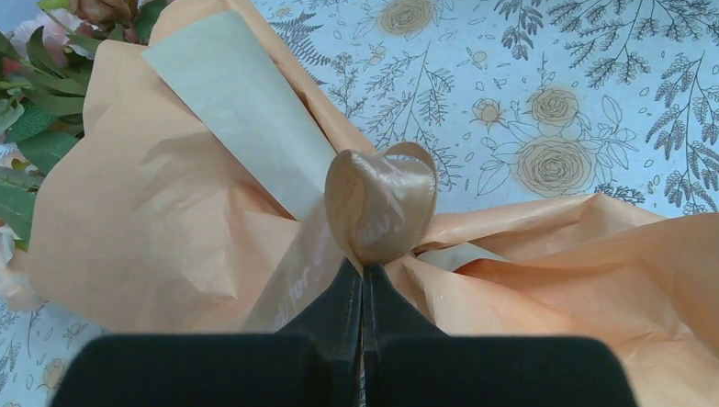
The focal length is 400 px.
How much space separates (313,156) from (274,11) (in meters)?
0.25

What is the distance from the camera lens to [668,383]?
0.439 ft

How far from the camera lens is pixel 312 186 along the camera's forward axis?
0.18 meters

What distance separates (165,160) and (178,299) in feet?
0.22

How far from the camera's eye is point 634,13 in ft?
0.80

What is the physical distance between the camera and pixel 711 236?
125mm

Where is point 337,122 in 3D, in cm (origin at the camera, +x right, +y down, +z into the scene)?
(-1.1, -4.0, 19.6)

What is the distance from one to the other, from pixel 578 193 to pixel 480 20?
15.0cm

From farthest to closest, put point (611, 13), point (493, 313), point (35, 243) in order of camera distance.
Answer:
point (611, 13) > point (35, 243) > point (493, 313)

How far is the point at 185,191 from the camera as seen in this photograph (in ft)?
0.63

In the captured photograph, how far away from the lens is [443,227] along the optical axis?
0.17 metres

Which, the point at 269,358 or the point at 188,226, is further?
the point at 188,226

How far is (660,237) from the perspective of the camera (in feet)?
0.45

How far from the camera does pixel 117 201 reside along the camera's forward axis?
0.636 ft

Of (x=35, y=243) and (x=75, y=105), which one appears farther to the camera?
(x=75, y=105)

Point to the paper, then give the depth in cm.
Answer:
(155, 216), 19.1 cm

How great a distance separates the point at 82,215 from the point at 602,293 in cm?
24.2

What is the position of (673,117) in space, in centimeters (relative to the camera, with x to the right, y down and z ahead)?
(17.1, -4.7, 20.8)

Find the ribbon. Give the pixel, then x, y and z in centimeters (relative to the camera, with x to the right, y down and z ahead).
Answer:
[381, 199], at (0.7, -0.1, 11.8)
